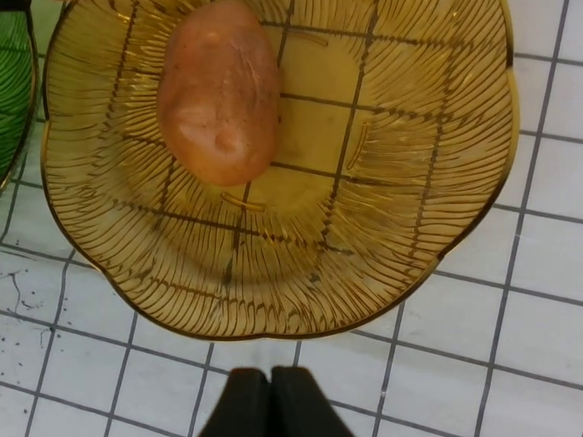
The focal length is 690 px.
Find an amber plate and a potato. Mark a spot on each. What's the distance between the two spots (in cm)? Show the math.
Amber plate: pixel (283, 256), depth ≈ 38.1 cm
Potato: pixel (219, 80), depth ≈ 34.0 cm
Offset in the image plane ≈ 9.4 cm
Depth offset = 38.1 − 34.0 = 4.1 cm
Distance = √(offset in the image plane² + depth offset²) = √(9.4² + 4.1²) = 10.3 cm
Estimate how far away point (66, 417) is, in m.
0.40
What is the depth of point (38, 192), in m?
0.42
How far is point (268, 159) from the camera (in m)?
0.37
